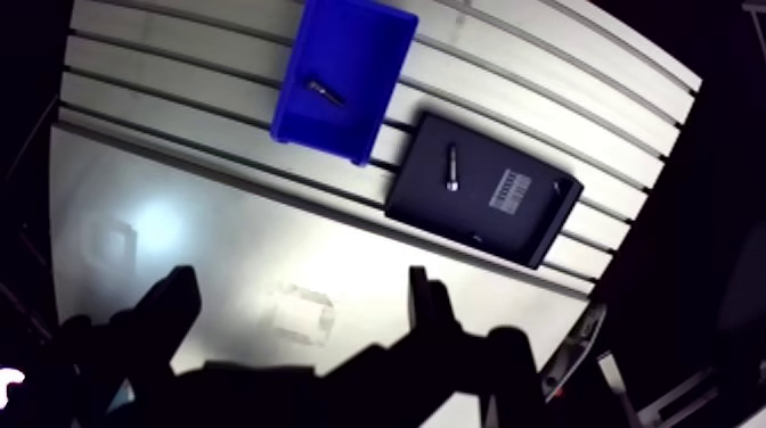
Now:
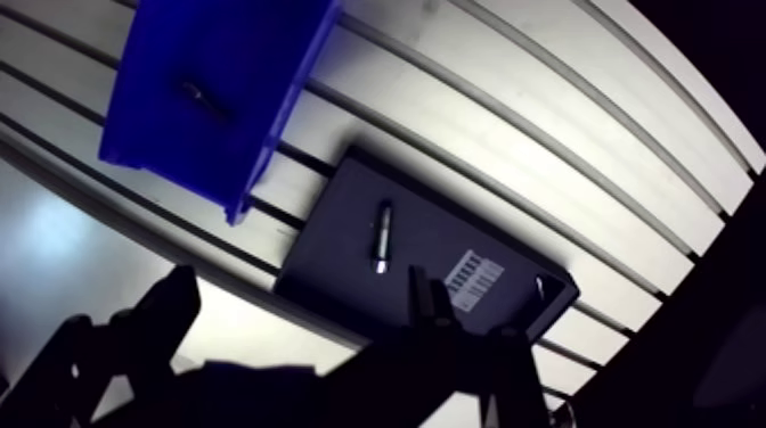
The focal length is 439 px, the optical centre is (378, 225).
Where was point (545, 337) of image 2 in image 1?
[565, 228]
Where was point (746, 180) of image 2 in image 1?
[688, 98]
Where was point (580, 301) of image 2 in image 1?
[586, 196]
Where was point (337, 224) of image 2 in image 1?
[422, 163]
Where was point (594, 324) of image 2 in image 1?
[602, 217]
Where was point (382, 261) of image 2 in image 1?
[454, 182]
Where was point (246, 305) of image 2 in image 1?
[363, 233]
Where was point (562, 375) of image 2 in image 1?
[586, 260]
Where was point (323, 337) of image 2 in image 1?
[417, 247]
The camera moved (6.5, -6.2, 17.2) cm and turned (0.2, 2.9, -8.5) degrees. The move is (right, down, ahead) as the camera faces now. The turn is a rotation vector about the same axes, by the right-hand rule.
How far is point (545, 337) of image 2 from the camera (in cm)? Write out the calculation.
Same point in image 1: (565, 228)
Lens distortion: too large to triangulate
Depth ≈ 37.7 cm
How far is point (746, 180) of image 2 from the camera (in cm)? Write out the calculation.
Same point in image 1: (688, 98)
Lens distortion: too large to triangulate
Depth ≈ 29.5 cm
